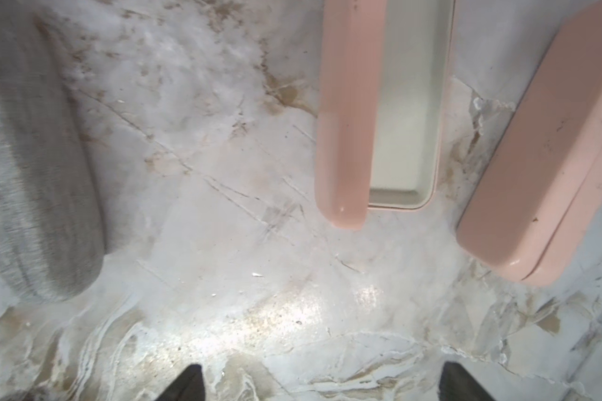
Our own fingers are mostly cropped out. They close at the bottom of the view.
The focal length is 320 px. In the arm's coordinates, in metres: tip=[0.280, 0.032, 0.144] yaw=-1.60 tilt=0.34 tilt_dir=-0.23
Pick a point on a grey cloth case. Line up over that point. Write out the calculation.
Grey cloth case: at (2, 137)
Where the gripper would land: (313, 252)
Offset right in the picture: about -0.145 m
Offset up in the picture: about 0.071 m
Picture right, in the arm's axes = (cos(yaw), sin(yaw)) = (cos(-1.60), sin(-1.60)) = (-0.029, -1.000)
Picture up, in the arm's axes = (-sin(yaw), cos(yaw)) = (1.000, -0.029)
Move = offset right * picture right + offset up * picture up = -0.145 * (-0.029, -1.000) + 0.071 * (1.000, -0.029) = (0.075, 0.143) m
Goal = tip + move = (0.280, 0.032) + (0.075, 0.143) = (0.355, 0.175) m
Length of the move = sqrt(0.075^2 + 0.143^2) = 0.161 m
Already lined up (within 0.02 m)? 0.161 >= 0.02, so no
